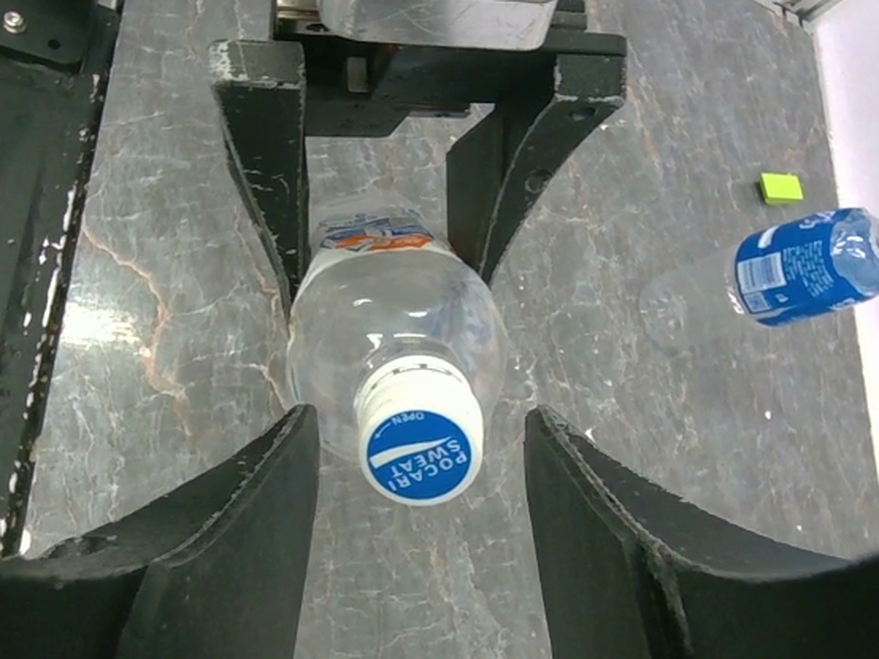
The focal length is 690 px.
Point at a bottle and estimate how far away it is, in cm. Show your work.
Location: (808, 267)
Edge pixels: (783, 224), (809, 316)
Size in pixels = sqrt((809 - 783)^2 + (316 - 224)^2) = 96 px
Actual size: about 6.1 cm
Depth = focal length * actual size / size in pixels = 690 * 6.1 / 96 = 43.8 cm
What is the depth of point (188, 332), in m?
0.385
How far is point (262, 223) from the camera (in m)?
0.206
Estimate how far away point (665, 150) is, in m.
0.615
